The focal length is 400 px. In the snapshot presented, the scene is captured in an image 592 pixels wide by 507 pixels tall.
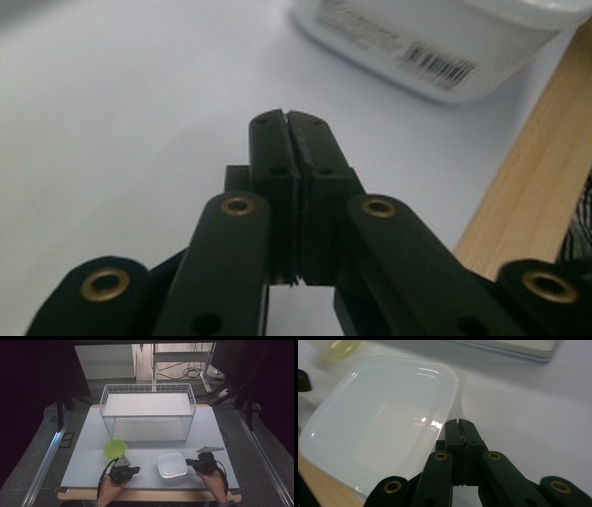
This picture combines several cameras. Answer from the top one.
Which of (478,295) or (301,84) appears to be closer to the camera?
(478,295)

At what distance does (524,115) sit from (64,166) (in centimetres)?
21.5

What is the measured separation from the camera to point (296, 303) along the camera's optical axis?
5.21 inches

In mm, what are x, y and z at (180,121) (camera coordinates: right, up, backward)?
(-46, 19, -157)

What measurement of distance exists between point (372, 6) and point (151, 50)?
0.311ft

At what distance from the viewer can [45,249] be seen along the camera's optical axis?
12.2cm

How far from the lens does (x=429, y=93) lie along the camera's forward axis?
190mm

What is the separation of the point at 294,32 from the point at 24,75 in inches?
4.75

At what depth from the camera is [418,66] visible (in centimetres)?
17.7

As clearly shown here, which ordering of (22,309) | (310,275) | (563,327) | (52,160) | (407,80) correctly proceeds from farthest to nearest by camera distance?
(407,80) → (52,160) → (22,309) → (310,275) → (563,327)

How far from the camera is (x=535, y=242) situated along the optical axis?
187mm

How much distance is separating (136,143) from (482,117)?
16.3 cm

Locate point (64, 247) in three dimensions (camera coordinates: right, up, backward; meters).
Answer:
(-0.075, -0.026, -0.124)

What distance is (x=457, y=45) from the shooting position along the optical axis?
0.161 metres

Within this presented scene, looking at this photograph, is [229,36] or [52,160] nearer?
[52,160]

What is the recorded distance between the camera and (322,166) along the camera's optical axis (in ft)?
0.306

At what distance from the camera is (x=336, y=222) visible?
0.276ft

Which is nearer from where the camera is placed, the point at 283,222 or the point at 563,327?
the point at 563,327

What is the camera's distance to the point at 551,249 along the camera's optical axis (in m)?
0.189

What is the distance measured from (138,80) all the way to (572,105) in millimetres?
231

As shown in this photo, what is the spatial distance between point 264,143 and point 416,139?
0.338 feet

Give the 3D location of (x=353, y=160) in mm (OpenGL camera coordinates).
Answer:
(24, 3, -172)

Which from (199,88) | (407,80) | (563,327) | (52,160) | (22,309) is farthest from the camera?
(407,80)
